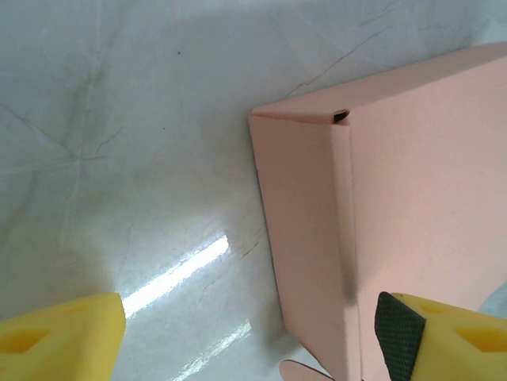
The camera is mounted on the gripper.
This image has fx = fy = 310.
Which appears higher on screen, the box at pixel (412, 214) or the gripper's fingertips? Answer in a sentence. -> The box at pixel (412, 214) is higher in the photo.
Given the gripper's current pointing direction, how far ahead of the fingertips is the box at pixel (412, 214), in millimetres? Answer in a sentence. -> The approach depth from the fingertips to the box at pixel (412, 214) is about 22 mm.
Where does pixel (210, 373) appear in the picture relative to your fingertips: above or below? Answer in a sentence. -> In the picture, pixel (210, 373) is below the fingertips.
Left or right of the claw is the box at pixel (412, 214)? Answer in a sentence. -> The box at pixel (412, 214) is positioned to the gripper's right.
